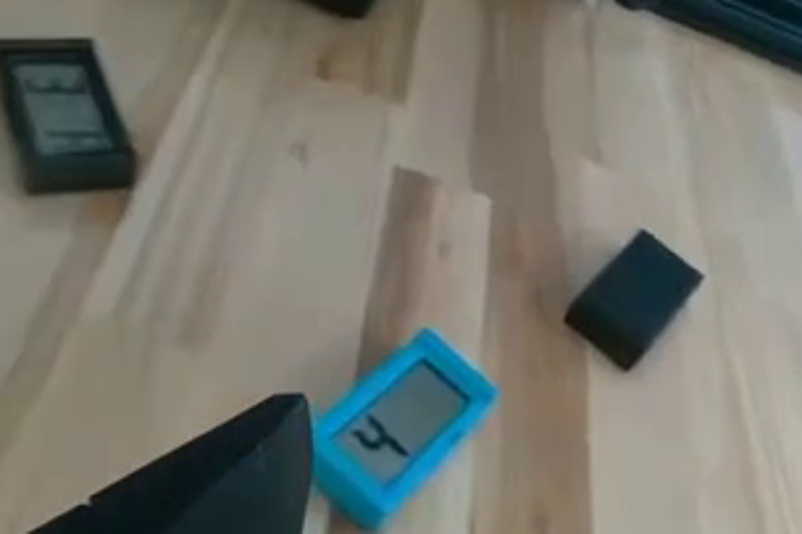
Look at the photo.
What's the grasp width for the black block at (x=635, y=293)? Probably around 3.4 cm.
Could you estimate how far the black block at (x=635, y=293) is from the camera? The camera is 34.6 cm from the black block at (x=635, y=293).
